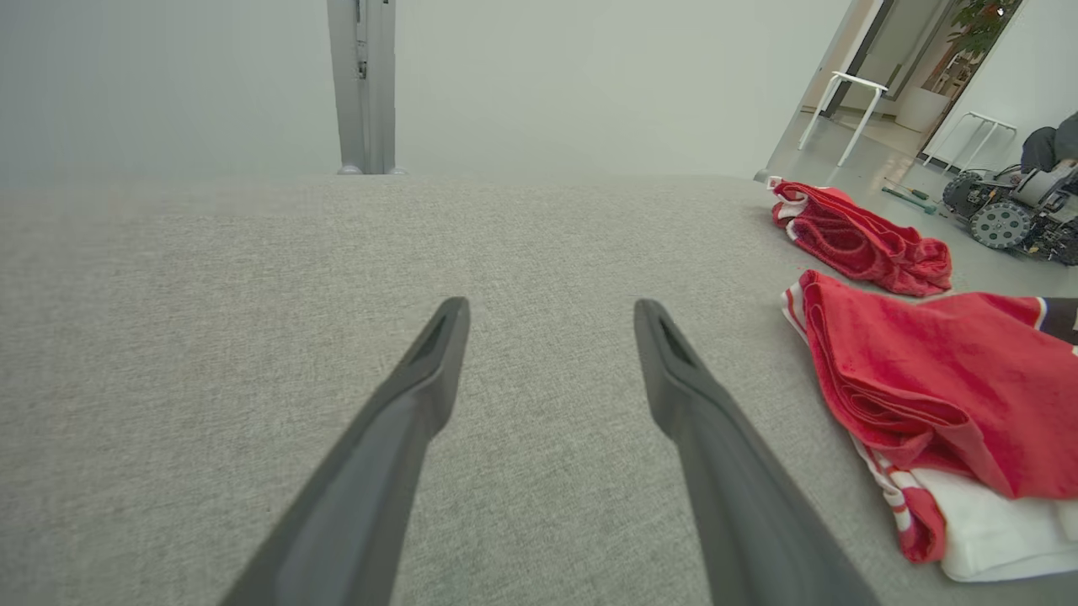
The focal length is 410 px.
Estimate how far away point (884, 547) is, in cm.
17.7
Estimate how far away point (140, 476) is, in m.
0.133
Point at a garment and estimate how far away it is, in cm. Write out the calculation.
Position in the image: (877, 251)
Edge pixels: (779, 201), (950, 287)
Size in the image = √((950 − 779)² + (287 − 201)²) = 191 px
Actual size ≈ 17.6 cm
Depth = focal length × actual size ÷ size in the image = 410 × 17.6 ÷ 191 = 37.8 cm
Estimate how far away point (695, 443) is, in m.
0.071
